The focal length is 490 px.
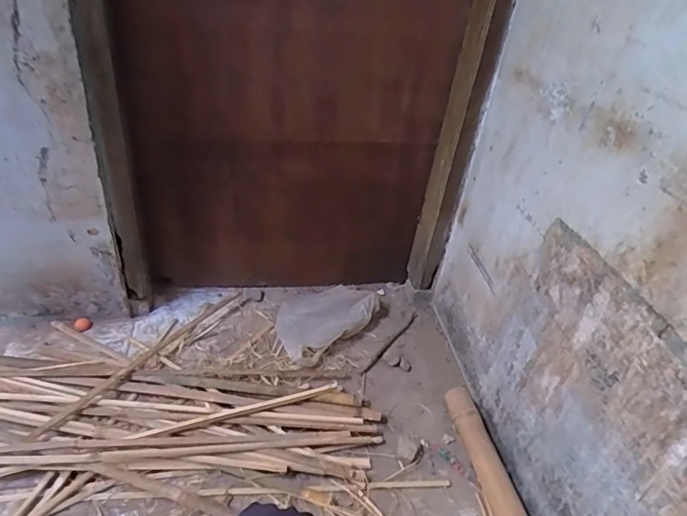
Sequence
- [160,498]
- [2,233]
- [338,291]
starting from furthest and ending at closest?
[338,291]
[2,233]
[160,498]

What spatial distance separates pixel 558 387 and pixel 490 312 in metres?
0.308

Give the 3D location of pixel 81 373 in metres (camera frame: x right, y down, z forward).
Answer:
(-0.687, 0.304, 1.286)

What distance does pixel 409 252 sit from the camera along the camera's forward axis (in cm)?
167.5

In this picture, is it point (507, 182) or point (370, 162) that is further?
point (370, 162)

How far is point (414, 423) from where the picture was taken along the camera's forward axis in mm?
1256

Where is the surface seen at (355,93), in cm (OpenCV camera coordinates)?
(3.1, -42.6, 127.0)

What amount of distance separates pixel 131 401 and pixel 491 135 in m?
1.125

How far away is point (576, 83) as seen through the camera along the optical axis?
0.919 meters

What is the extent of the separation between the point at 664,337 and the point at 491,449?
0.576m

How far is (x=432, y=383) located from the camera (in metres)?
1.385

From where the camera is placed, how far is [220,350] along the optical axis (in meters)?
1.429

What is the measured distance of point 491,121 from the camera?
1236 millimetres

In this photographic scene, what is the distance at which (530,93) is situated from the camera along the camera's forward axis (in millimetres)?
1070

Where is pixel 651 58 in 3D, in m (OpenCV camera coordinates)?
(0.469, -0.304, 0.746)

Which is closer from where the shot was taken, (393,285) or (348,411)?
(348,411)

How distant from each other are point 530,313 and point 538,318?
0.099 ft

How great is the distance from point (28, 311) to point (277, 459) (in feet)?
2.932

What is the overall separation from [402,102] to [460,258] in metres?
0.473

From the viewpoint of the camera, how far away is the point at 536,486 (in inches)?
41.60

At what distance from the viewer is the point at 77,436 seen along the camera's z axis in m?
1.112

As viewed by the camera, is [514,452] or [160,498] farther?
[514,452]

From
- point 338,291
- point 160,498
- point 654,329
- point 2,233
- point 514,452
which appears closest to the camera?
point 654,329
